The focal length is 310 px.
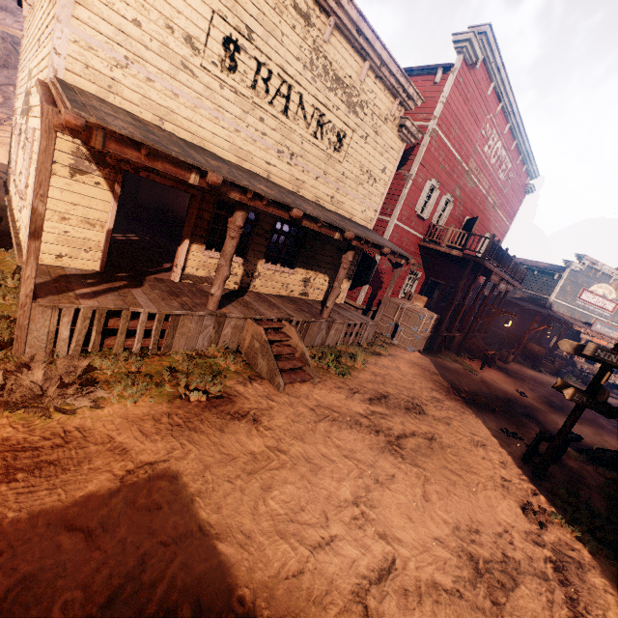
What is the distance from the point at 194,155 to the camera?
5.49m

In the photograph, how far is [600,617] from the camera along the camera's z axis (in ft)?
13.4

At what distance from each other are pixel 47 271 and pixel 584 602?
9.96m

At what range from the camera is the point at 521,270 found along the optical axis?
19.8 meters

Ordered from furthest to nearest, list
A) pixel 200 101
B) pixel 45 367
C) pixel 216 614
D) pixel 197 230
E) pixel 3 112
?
1. pixel 3 112
2. pixel 197 230
3. pixel 200 101
4. pixel 45 367
5. pixel 216 614

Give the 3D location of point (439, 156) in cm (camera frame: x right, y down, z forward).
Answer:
(585, -680, 1382)

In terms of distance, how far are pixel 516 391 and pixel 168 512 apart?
14806mm

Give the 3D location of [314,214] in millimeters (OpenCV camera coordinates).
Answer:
(122, -2161, 7094)

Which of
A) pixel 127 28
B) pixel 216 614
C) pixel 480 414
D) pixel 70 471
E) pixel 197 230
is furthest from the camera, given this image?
pixel 480 414

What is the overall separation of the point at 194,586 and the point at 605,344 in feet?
111

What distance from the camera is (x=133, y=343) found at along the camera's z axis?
5.95 metres

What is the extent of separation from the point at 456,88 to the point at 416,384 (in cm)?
1201

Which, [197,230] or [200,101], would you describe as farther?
[197,230]

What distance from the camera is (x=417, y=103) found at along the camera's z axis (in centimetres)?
1080

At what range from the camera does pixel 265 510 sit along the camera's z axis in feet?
12.6

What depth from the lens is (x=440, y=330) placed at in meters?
14.9

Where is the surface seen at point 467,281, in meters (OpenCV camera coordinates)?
(11.81, -2.05, 22.97)

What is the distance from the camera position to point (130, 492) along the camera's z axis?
3.47 metres

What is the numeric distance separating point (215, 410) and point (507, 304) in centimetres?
3052

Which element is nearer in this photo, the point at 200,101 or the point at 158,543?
the point at 158,543

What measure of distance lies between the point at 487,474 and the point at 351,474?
3439 millimetres

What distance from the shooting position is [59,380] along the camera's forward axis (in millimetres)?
4121

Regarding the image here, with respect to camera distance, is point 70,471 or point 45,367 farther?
point 45,367
